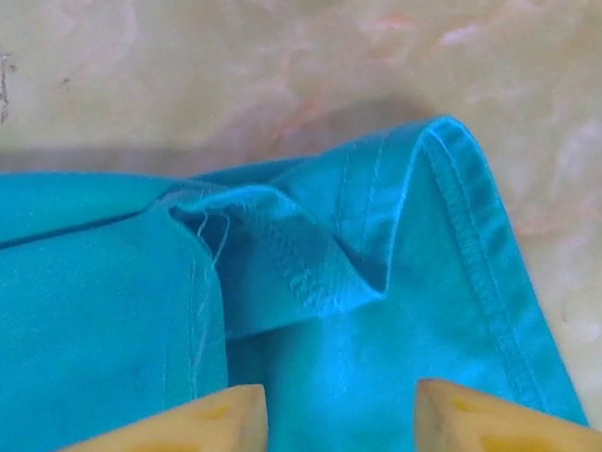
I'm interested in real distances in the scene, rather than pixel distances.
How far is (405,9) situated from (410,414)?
0.135 meters

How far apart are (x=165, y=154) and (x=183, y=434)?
122 millimetres

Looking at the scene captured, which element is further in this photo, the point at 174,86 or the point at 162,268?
the point at 174,86

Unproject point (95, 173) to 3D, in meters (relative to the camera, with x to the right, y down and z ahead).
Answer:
(-0.072, -0.019, 0.181)

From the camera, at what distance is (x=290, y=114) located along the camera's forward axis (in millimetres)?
174

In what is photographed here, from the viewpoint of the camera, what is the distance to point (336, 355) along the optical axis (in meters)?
0.159

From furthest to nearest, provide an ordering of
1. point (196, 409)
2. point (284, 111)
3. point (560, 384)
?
point (284, 111), point (560, 384), point (196, 409)

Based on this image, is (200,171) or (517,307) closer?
(517,307)

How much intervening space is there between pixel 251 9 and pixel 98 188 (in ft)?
0.268

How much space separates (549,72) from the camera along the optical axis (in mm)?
164

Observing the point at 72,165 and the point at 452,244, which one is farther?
the point at 72,165

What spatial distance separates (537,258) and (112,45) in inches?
6.50

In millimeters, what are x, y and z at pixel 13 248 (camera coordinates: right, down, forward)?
(-93, 7, 170)

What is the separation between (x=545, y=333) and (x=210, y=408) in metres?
0.115

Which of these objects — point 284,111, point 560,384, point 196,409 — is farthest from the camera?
point 284,111

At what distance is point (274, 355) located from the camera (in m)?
0.159

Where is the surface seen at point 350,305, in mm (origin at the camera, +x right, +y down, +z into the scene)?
(14, 22, 141)

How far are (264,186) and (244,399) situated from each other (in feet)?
0.220

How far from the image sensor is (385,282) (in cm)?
14.6

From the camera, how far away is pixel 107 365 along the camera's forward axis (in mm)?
164

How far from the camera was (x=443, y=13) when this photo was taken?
171 mm

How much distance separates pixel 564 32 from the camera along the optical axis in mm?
164

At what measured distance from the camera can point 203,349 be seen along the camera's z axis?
5.88 inches
